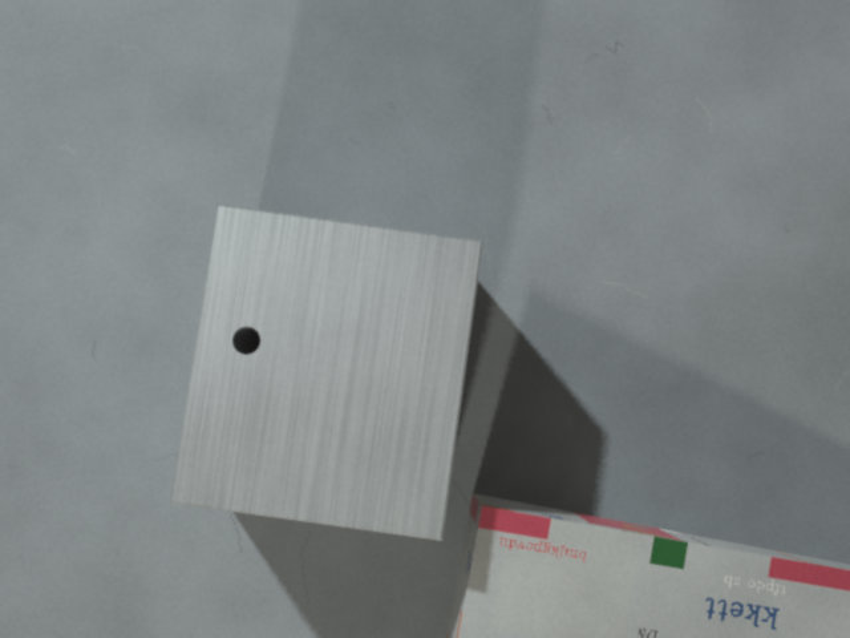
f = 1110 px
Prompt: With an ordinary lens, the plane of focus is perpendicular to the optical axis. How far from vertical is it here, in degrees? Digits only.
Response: 85

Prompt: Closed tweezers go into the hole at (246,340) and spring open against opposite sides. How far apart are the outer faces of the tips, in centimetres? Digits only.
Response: 0.6

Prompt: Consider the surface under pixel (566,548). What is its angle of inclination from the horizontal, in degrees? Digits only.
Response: 11

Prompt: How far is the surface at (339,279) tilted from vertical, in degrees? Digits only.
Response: 90

